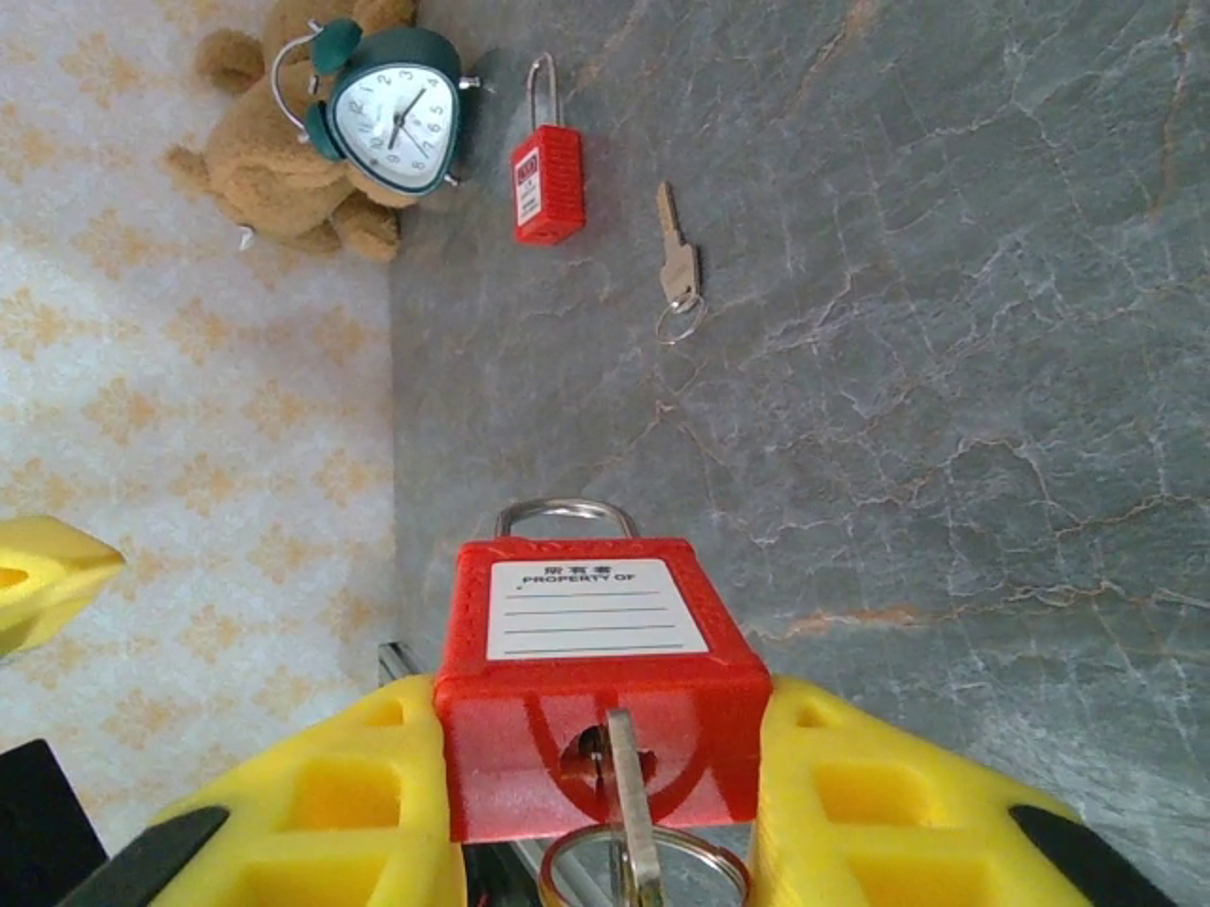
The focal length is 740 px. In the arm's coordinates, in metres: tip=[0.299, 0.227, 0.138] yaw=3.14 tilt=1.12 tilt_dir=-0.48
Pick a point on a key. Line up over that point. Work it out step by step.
Key: at (677, 274)
Where the gripper would land: (1129, 611)
Offset right in the image ≈ -0.153 m
Offset up in the image ≈ 0.096 m
Image right, in the arm's axes = (cos(yaw), sin(yaw)) = (cos(3.14), sin(3.14)) = (-1.000, 0.002)
Image up, in the arm's axes = (-sin(yaw), cos(yaw)) = (-0.002, -1.000)
Move = offset right × image right + offset up × image up = -0.153 × (-1.000, 0.002) + 0.096 × (-0.002, -1.000) = (0.153, -0.096) m
Goal = tip + move = (0.299, 0.227) + (0.153, -0.096) = (0.452, 0.131) m
Length of the move = √(0.153² + (-0.096)²) = 0.181 m
Lined up to begin with (within 0.02 m)? 0.181 ≥ 0.02, so no
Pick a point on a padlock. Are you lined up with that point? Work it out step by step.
Padlock: at (549, 161)
Where the gripper would land: (1129, 611)
Offset right in the image ≈ -0.231 m
Offset up in the image ≈ 0.160 m
Image right, in the arm's axes = (cos(yaw), sin(yaw)) = (cos(3.14), sin(3.14)) = (-1.000, 0.002)
Image up, in the arm's axes = (-sin(yaw), cos(yaw)) = (-0.002, -1.000)
Move = offset right × image right + offset up × image up = -0.231 × (-1.000, 0.002) + 0.160 × (-0.002, -1.000) = (0.231, -0.160) m
Goal = tip + move = (0.299, 0.227) + (0.231, -0.160) = (0.530, 0.067) m
Length of the move = √(0.231² + (-0.160)²) = 0.281 m
Lined up (within 0.02 m)? 0.281 ≥ 0.02, so no
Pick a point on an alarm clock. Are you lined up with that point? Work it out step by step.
Alarm clock: at (388, 118)
Where the gripper would land: (1129, 611)
Offset right in the image ≈ -0.383 m
Offset up in the image ≈ 0.228 m
Image right, in the arm's axes = (cos(yaw), sin(yaw)) = (cos(3.14), sin(3.14)) = (-1.000, 0.002)
Image up, in the arm's axes = (-sin(yaw), cos(yaw)) = (-0.002, -1.000)
Move = offset right × image right + offset up × image up = -0.383 × (-1.000, 0.002) + 0.228 × (-0.002, -1.000) = (0.383, -0.229) m
Goal = tip + move = (0.299, 0.227) + (0.383, -0.229) = (0.682, -0.002) m
Length of the move = √(0.383² + (-0.229)²) = 0.446 m
Lined up (within 0.02 m)? 0.446 ≥ 0.02, so no
